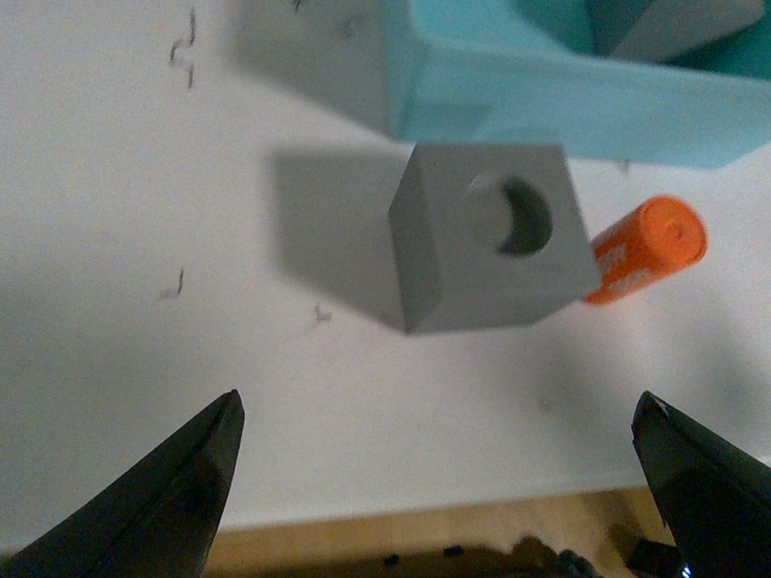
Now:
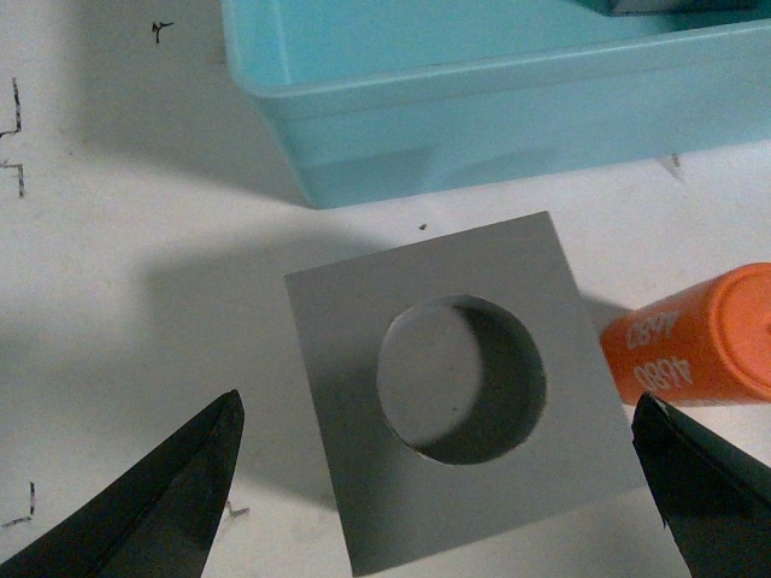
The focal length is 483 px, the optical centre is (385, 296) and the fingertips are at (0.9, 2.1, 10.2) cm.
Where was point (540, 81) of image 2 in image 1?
[568, 76]
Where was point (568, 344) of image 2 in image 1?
[567, 209]
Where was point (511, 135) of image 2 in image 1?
[538, 111]
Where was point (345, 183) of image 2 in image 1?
[428, 121]
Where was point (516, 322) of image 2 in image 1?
[538, 195]
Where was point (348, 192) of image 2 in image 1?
[429, 128]
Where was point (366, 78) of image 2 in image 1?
[481, 45]
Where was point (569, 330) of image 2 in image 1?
[567, 202]
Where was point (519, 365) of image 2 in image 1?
[532, 225]
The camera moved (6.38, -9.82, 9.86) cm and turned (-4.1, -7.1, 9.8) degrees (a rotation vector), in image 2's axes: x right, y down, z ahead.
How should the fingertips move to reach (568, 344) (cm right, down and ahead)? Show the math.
Same point in image 1: (567, 209)
Lens distortion: small
Without the rotation = (567, 209) rotated by (4.1, 7.1, -9.8) degrees = (621, 129)
Parallax in y = 129 - 344 = -215 px
Pixels from centre = 129 - 296 = -167 px
Depth = (focal length * move down - pixels from centre * move ahead) / parallax = (483 * (-9.82) - (-167) * 9.86) / (-215) = (-4743.06 - (-1646.62)) / (-215) = -3096.44 / (-215) = 14.4 cm
Right of the camera = (x - centre x) * depth / focal length = (568 - 385) * 14.4 / 483 = 5.5 cm
Down from the camera = (y - centre y) * depth / focal length = (344 - 296) * 14.4 / 483 = 1.4 cm
From the fingertips = (right, down, depth) - fingertips = (5.5, 1.4, 14.4) - (0.9, 2.1, 10.2) = (4.6, -0.7, 4.2) cm
Between the fingers? no
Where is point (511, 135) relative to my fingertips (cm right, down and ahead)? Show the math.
Same point in image 1: (538, 111)
Lens distortion: small
Without the rotation = (538, 111) rotated by (4.1, 7.1, -9.8) degrees = (573, 30)
Parallax in y = 30 - 135 = -105 px
Pixels from centre = 30 - 296 = -266 px
Depth = (focal length * move down - pixels from centre * move ahead) / parallax = (483 * (-9.82) - (-266) * 9.86) / (-105) = (-4743.06 - (-2622.76)) / (-105) = -2120.3 / (-105) = 20.2 cm
Right of the camera = (x - centre x) * depth / focal length = (511 - 385) * 20.2 / 483 = 5.3 cm
Down from the camera = (y - centre y) * depth / focal length = (135 - 296) * 20.2 / 483 = -6.7 cm
From the fingertips = (right, down, depth) - fingertips = (5.3, -6.7, 20.2) - (0.9, 2.1, 10.2) = (4.4, -8.8, 10.0) cm
Between the fingers? no
